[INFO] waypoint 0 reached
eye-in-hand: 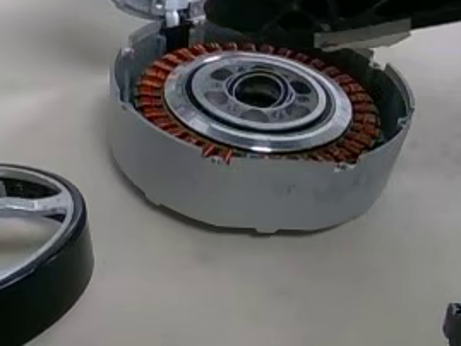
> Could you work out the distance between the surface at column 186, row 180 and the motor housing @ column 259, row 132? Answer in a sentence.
I get 28 millimetres.
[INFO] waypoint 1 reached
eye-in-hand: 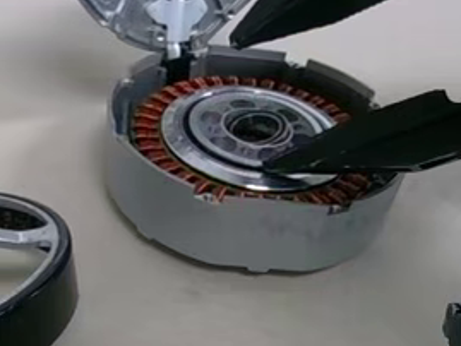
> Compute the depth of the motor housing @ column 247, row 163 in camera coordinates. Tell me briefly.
Approximately 198 millimetres.
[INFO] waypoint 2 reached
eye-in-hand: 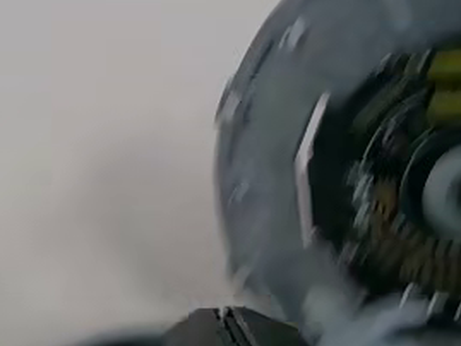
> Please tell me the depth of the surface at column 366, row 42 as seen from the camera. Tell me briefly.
Looks like 121 millimetres.
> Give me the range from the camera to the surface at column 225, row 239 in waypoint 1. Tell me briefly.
185 millimetres.
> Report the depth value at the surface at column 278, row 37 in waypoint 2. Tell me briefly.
Maybe 123 millimetres.
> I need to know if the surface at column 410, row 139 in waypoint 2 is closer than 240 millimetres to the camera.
yes
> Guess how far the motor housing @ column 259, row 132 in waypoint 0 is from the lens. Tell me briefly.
201 millimetres from the camera.
